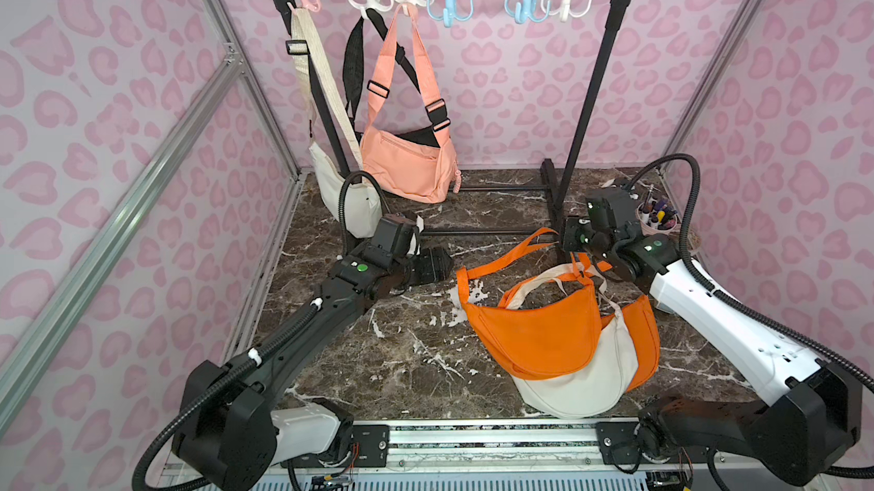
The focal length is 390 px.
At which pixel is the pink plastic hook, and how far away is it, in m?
(315, 6), 0.658 m
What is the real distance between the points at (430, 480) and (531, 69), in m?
0.945
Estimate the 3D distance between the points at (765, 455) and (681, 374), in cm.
42.4
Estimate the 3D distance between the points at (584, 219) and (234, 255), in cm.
83.6
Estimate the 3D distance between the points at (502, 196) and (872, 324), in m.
0.790
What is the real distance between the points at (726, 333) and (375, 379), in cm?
66.2
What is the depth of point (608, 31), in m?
0.699
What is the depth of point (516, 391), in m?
0.809
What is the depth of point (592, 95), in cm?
80.5
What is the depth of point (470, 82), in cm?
104.3
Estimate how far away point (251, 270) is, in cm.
105.0
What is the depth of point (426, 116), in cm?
79.7
